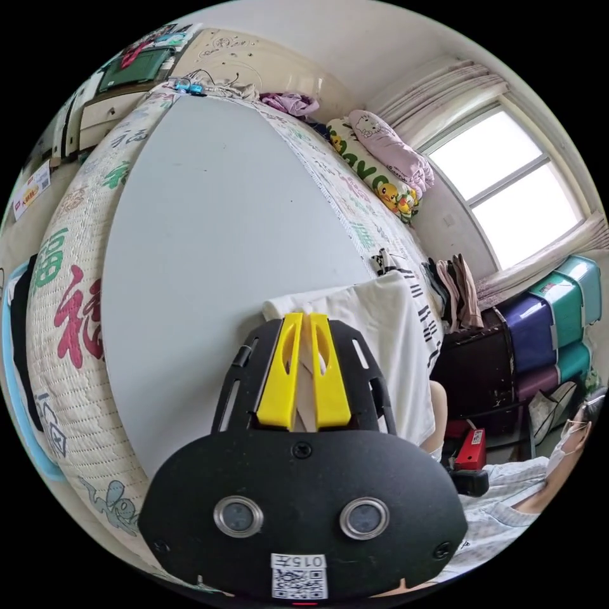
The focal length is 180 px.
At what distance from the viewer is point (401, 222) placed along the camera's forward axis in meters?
1.215

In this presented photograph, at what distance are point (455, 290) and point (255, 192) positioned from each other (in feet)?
3.556

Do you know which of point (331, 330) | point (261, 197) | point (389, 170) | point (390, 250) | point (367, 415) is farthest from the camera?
point (389, 170)

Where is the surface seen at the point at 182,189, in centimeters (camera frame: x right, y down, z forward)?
(-18.9, -18.2, 19.2)

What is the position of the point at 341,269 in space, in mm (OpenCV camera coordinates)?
(67, -80, 340)

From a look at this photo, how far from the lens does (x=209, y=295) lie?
173 millimetres

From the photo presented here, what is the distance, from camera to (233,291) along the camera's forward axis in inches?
7.57

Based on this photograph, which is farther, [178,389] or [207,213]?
[207,213]

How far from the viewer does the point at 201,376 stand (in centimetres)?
14.1

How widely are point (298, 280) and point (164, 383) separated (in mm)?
211

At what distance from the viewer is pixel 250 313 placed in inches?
7.70

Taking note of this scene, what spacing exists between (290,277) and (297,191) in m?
0.264

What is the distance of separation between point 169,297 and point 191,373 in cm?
7.8

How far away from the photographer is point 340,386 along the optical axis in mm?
72

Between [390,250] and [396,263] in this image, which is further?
[390,250]

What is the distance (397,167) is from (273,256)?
125.6cm

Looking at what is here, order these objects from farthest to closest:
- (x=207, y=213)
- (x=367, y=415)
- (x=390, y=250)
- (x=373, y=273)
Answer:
(x=390, y=250) > (x=373, y=273) > (x=207, y=213) > (x=367, y=415)

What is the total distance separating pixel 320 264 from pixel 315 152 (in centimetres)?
80.8

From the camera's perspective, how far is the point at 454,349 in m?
0.905

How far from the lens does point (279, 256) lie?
0.255 metres

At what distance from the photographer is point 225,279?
0.192 metres

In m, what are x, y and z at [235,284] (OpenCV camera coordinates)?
(-0.084, -0.030, 0.197)

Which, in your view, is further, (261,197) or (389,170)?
(389,170)
